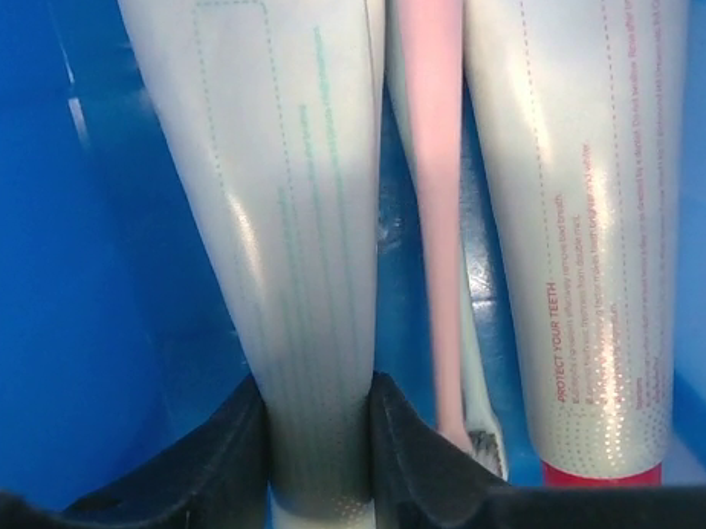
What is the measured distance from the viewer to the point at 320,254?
0.105 metres

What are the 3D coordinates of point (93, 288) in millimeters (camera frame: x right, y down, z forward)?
(-56, 5, 129)

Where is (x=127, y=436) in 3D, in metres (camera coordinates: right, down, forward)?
(-0.052, 0.040, 0.136)

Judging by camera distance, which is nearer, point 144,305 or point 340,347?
point 340,347

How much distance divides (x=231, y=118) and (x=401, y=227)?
0.054 metres

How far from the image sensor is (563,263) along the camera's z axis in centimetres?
11.9

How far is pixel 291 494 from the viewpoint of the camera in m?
0.129

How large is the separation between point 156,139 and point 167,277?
0.033 meters

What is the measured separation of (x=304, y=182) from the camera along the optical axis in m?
0.099

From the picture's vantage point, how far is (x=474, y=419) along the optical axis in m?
0.139

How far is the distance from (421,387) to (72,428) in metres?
0.082

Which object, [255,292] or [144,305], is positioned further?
[144,305]

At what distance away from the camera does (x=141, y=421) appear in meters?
0.143

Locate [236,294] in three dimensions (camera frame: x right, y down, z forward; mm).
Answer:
(-21, 5, 108)

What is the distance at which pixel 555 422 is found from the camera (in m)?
0.130

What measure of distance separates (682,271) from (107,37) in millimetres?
129

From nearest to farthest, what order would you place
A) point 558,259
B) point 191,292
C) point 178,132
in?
point 178,132, point 558,259, point 191,292

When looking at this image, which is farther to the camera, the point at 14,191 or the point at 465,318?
the point at 465,318

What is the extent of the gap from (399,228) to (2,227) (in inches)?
3.13

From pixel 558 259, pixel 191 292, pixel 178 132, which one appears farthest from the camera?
pixel 191 292

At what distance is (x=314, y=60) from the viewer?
9.2 cm

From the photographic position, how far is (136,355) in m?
0.144

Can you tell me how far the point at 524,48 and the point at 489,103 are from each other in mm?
11
